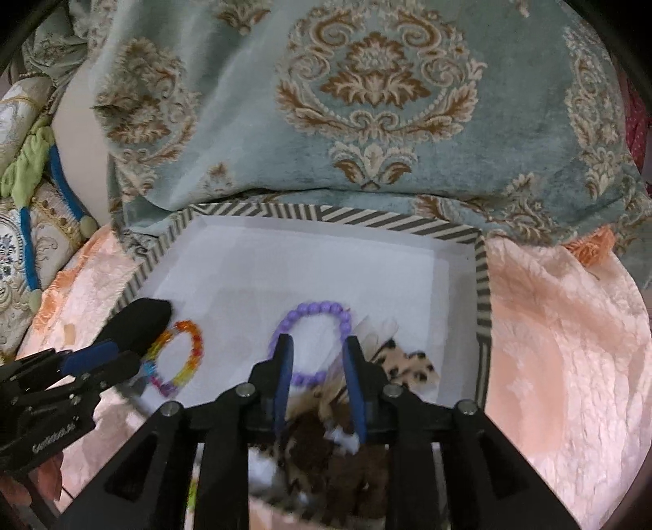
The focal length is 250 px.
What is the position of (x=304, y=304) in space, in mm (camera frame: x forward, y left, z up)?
(198, 8, -21)

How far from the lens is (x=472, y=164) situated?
0.600ft

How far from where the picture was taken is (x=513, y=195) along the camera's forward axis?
184 millimetres

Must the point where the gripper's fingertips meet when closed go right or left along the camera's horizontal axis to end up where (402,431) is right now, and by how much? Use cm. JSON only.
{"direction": "right", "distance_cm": 2.2}

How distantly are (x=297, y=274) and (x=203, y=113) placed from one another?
24.3cm

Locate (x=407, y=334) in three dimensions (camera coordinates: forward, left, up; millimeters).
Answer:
(170, -68, -41)

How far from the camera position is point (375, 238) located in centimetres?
22.3

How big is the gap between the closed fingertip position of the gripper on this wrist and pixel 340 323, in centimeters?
6.0

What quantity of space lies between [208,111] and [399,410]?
342mm

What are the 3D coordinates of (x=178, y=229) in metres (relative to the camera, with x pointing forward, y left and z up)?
(0.275, 0.172, 0.061)

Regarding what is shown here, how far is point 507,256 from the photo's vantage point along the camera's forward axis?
6.42 inches

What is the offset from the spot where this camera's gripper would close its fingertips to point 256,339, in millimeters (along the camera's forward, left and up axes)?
(62, 47, -12)

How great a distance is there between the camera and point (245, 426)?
0.064 meters

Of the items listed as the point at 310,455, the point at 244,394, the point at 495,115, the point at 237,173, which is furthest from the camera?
the point at 237,173

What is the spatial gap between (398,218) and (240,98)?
0.218 metres

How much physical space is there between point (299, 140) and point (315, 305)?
0.157m

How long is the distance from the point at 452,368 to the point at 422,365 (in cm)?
3.0

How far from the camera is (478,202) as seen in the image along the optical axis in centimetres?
20.3

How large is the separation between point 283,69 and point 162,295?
276 mm

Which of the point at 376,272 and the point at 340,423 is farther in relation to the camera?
the point at 376,272

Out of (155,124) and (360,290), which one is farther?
(155,124)

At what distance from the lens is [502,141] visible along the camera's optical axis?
16.1 centimetres

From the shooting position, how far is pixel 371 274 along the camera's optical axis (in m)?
0.207

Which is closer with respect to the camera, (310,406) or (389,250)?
(310,406)

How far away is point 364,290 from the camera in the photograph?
19.9 centimetres

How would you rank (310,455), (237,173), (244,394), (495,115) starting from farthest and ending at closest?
(237,173) → (495,115) → (310,455) → (244,394)

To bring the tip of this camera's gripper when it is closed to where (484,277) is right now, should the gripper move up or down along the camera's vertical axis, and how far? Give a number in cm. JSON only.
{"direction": "up", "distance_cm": 3.7}
